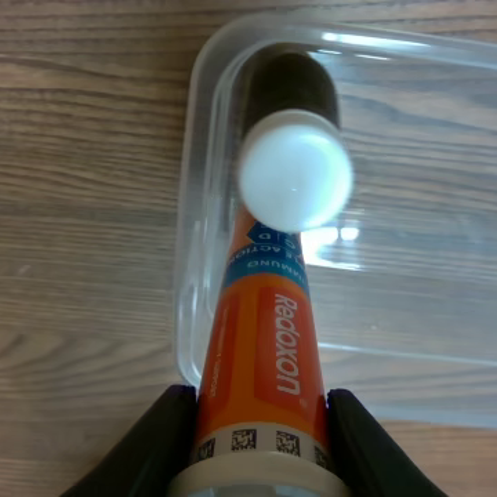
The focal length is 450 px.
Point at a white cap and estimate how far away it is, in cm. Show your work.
Pixel: (296, 163)
Edges: (295, 109), (295, 231)
Span in the image = 231 - 109 = 122 px
Physical span: about 3.0 cm
Depth = focal length * physical span / span in the image = 450 * 3.0 / 122 = 11.1 cm
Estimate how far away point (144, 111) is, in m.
0.22
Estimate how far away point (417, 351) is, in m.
0.29
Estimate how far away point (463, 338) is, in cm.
28.2
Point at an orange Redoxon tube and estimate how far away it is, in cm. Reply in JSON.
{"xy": [261, 394], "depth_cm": 8.0}
